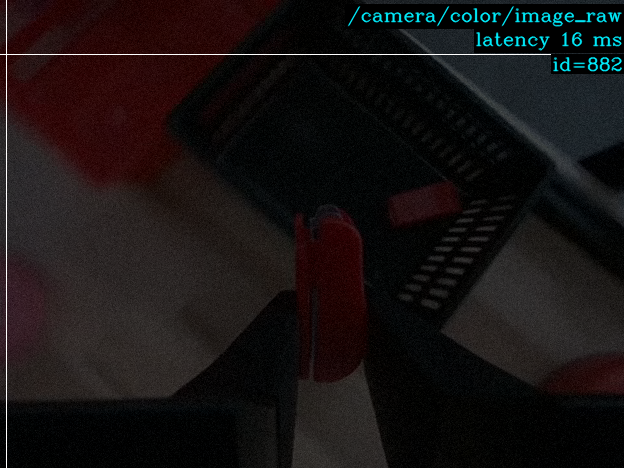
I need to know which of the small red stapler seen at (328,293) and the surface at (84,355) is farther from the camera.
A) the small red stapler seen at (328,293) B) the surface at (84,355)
B
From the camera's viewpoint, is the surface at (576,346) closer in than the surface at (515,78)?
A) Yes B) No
A
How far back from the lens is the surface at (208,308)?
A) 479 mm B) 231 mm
B
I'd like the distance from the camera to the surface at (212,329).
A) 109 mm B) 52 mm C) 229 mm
C
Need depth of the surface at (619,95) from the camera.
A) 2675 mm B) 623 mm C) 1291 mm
C
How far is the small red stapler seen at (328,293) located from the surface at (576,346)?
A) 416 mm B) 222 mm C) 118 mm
B
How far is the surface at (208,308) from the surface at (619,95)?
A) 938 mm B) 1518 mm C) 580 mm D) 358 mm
B
